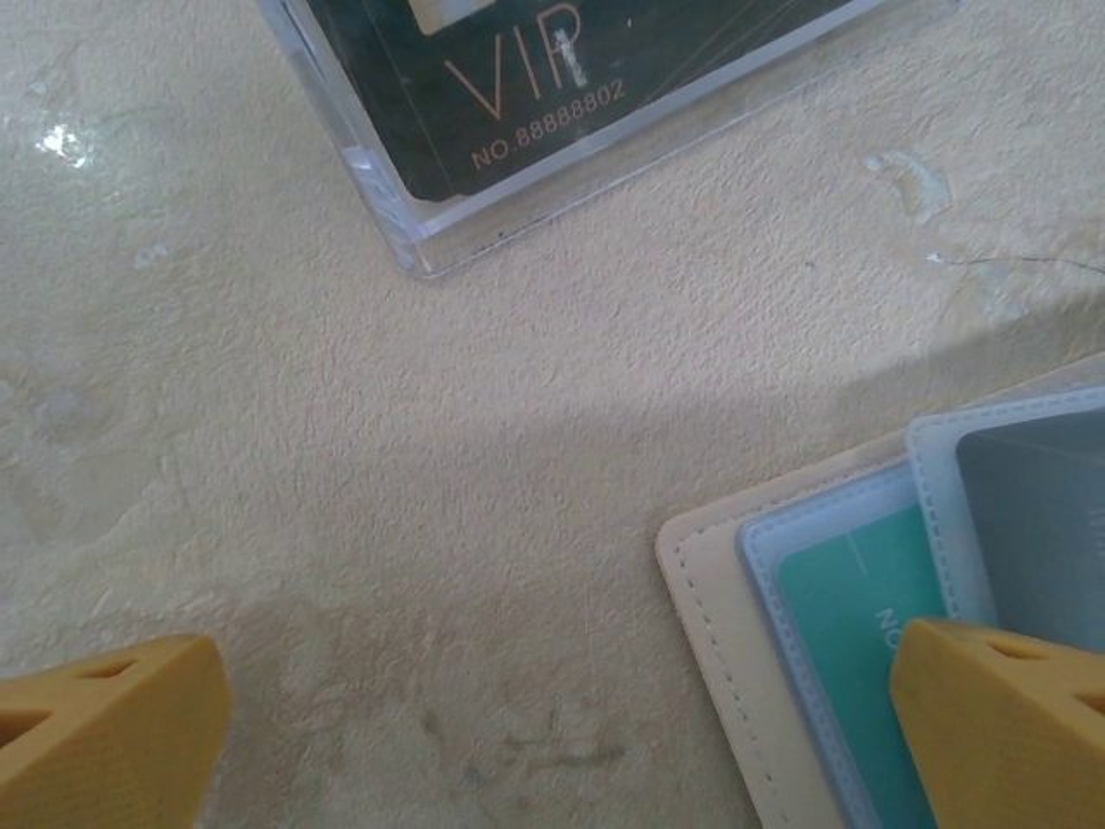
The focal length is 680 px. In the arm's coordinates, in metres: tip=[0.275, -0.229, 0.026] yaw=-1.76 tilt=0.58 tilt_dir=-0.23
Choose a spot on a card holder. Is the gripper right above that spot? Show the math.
Card holder: pixel (717, 638)
Where the gripper would land: (549, 639)
Gap right in the picture ≈ 0.026 m
Gap up in the picture ≈ 0.001 m
Picture right, in the arm's axes = (cos(yaw), sin(yaw)) = (cos(-1.76), sin(-1.76)) = (-0.188, -0.982)
Picture up, in the arm's axes = (-sin(yaw), cos(yaw)) = (0.982, -0.188)
Move = gap right · picture right + gap up · picture up = 0.026 · (-0.188, -0.982) + 0.001 · (0.982, -0.188) = (-0.004, -0.026) m
Goal = tip + move = (0.275, -0.229) + (-0.004, -0.026) = (0.271, -0.255) m
Distance to move = √((-0.004)² + (-0.026)²) = 0.026 m
Lined up (within 0.02 m)? 0.026 ≥ 0.02, so no
